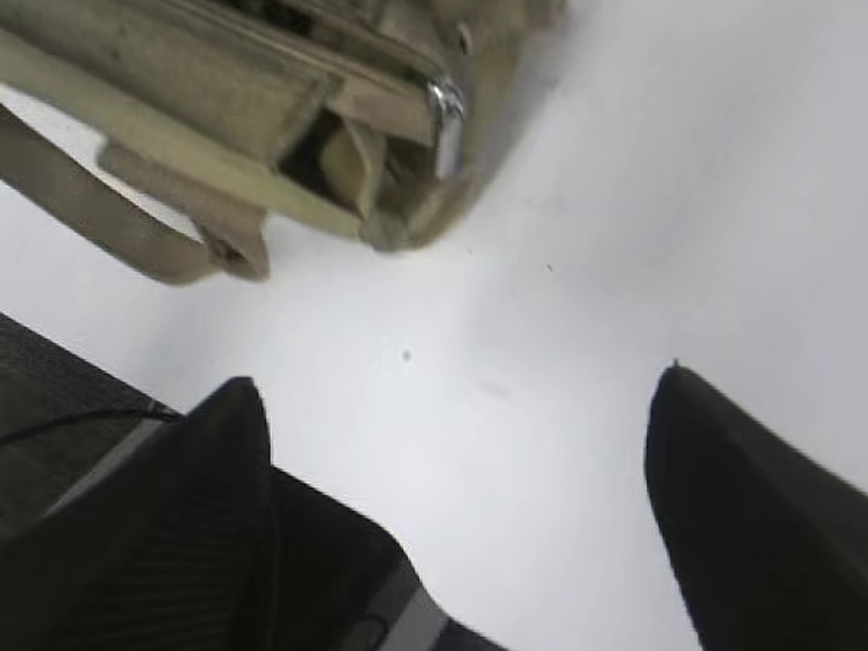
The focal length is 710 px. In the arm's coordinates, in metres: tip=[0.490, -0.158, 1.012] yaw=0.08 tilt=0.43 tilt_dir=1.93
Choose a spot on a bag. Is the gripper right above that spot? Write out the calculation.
Bag: at (320, 93)
Spot straight below the gripper: (509, 327)
Error right in the image ≈ -0.040 m
Error up in the image ≈ 0.072 m
Image right, in the arm's axes = (cos(yaw), sin(yaw)) = (cos(0.08), sin(0.08)) = (0.997, 0.080)
Image up, in the arm's axes = (-sin(yaw), cos(yaw)) = (-0.080, 0.997)
Move = error right · image right + error up · image up = -0.040 · (0.997, 0.080) + 0.072 · (-0.080, 0.997) = (-0.046, 0.069) m
New position = tip + move = (0.490, -0.158) + (-0.046, 0.069) = (0.444, -0.089) m
Length of the move = √((-0.046)² + 0.069²) = 0.083 m
Lined up (within 0.02 m)? 0.083 ≥ 0.02, so no
